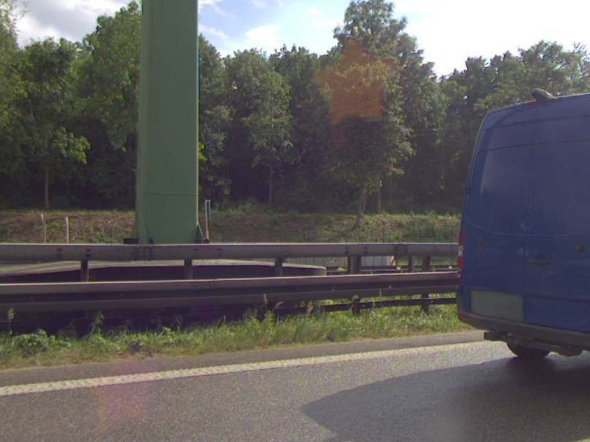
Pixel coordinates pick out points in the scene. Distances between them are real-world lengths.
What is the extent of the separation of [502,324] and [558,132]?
165 centimetres

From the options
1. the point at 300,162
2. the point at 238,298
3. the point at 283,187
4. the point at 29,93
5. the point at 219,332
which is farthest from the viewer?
the point at 300,162

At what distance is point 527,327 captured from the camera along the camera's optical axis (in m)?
5.89

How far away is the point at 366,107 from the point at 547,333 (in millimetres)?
45596

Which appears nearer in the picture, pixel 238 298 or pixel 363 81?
pixel 238 298

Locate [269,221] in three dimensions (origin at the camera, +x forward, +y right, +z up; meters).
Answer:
(48.91, -1.88, -0.04)

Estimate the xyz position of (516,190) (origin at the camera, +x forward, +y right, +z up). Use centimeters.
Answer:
(602, 190, 25)

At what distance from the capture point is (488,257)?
626cm

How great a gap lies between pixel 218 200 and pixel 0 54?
2201 cm

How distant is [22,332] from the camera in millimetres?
7020

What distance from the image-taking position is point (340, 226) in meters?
49.4

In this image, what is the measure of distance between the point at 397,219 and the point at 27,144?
2823cm

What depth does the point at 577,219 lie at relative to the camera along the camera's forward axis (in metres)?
5.61

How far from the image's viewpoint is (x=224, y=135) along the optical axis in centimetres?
6364

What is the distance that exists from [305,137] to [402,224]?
14.4 meters

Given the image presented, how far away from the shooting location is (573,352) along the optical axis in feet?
18.2

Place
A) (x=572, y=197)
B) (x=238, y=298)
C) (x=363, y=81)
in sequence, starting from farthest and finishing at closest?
1. (x=363, y=81)
2. (x=238, y=298)
3. (x=572, y=197)

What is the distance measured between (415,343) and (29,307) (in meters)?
4.33

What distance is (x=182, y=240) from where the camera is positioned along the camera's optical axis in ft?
28.0

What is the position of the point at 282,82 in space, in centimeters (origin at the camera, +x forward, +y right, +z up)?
(5993, -119, 1160)

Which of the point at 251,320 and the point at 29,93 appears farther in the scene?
the point at 29,93

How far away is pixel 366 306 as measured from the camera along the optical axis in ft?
32.9

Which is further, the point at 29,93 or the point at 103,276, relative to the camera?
the point at 29,93
